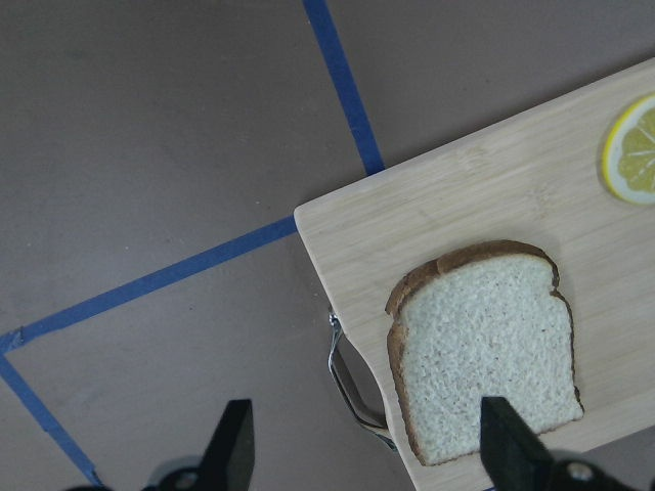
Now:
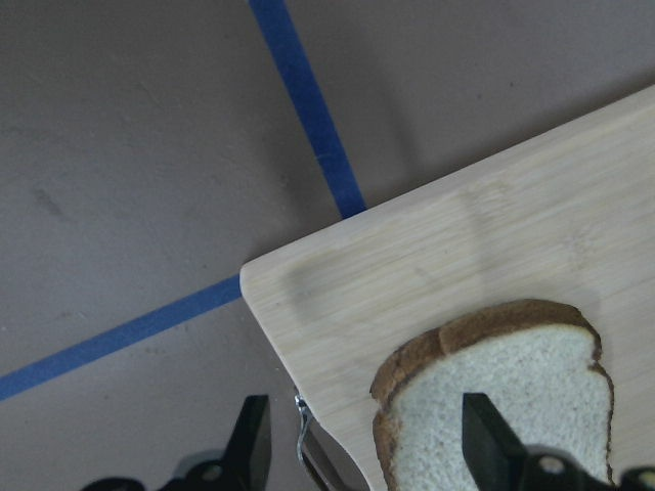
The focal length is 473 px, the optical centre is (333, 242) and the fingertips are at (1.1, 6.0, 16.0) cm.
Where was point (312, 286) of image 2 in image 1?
[345, 220]
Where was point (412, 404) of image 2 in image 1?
[416, 315]
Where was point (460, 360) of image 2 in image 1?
[451, 280]
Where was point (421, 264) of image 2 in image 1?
[423, 207]
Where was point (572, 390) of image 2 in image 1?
[539, 313]
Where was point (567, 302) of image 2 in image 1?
[534, 244]
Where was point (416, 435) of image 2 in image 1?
[419, 343]
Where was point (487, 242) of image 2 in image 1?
[471, 193]
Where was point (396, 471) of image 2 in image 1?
[404, 372]
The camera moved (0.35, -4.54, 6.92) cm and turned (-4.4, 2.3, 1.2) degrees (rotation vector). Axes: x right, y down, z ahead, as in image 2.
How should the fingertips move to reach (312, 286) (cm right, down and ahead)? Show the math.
Same point in image 1: (345, 220)
Lens distortion: small
Corrected for the turn = (345, 220) rotated by (4.4, -2.3, -1.2) degrees = (325, 183)
Parallax in y = 183 - 286 = -103 px
Pixels from centre = 183 - 242 = -59 px
Depth = (focal length × move down - pixels from centre × move ahead) / parallax = (473 × (-4.54) - (-59) × 6.92) / (-103) = (-2147.42 - (-408.28)) / (-103) = -1739.14 / (-103) = 16.9 cm
Right of the camera = (x - centre x) × depth / focal length = (312 - 333) × 16.9 / 473 = -0.8 cm
Down from the camera = (y - centre y) × depth / focal length = (286 - 242) × 16.9 / 473 = 1.6 cm
Offset = (right, down, depth) - fingertips = (-0.8, 1.6, 16.9) - (1.1, 6.0, 16.0) = (-1.9, -4.4, 0.9) cm
Would closing now pinch that exact spot? no
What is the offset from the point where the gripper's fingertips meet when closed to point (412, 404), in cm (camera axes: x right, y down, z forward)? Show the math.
Same point in image 1: (416, 315)
Lens distortion: small
Corrected for the turn = (416, 315) rotated by (4.4, -2.3, -1.2) degrees = (397, 276)
Parallax in y = 276 - 404 = -128 px
Pixels from centre = 276 - 242 = 34 px
Depth = (focal length × move down - pixels from centre × move ahead) / parallax = (473 × (-4.54) - 34 × 6.92) / (-128) = (-2147.42 - 235.28) / (-128) = -2382.7 / (-128) = 18.6 cm
Right of the camera = (x - centre x) × depth / focal length = (412 - 333) × 18.6 / 473 = 3.1 cm
Down from the camera = (y - centre y) × depth / focal length = (404 - 242) × 18.6 / 473 = 6.4 cm
Offset = (right, down, depth) - fingertips = (3.1, 6.4, 18.6) - (1.1, 6.0, 16.0) = (2.0, 0.4, 2.6) cm
Would closing now pinch that exact spot? no
